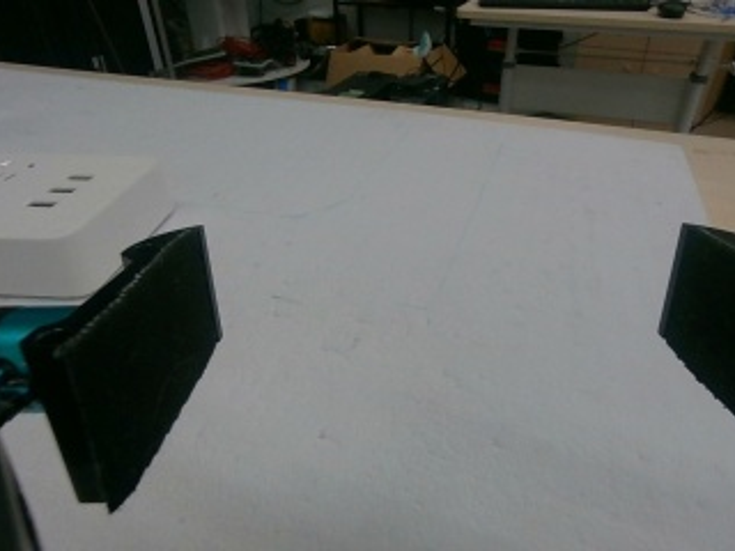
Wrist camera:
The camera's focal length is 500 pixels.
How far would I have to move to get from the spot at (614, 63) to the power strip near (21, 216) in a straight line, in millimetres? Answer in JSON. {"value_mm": 2197}
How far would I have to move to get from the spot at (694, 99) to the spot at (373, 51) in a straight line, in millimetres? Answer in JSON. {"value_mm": 1721}
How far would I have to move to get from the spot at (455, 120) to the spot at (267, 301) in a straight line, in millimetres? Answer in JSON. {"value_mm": 264}
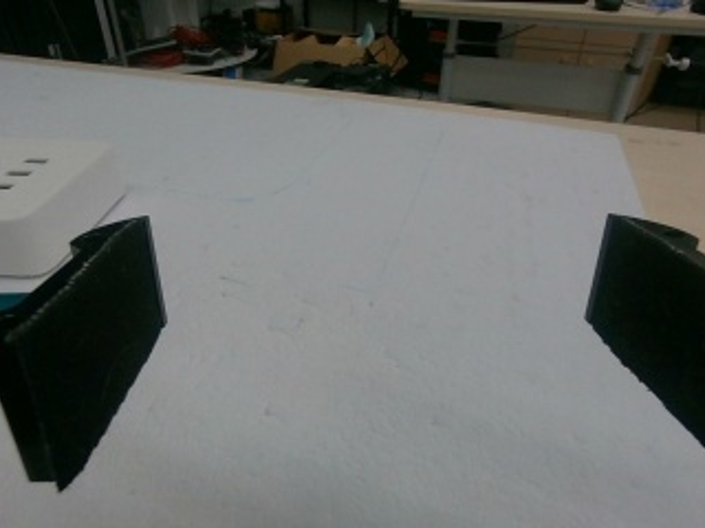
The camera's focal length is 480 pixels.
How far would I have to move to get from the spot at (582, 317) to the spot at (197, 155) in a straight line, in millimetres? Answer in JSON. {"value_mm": 250}
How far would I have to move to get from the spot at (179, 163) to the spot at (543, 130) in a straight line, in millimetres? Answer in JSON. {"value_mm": 270}
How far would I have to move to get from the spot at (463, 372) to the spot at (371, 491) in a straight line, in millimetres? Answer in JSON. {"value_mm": 56}
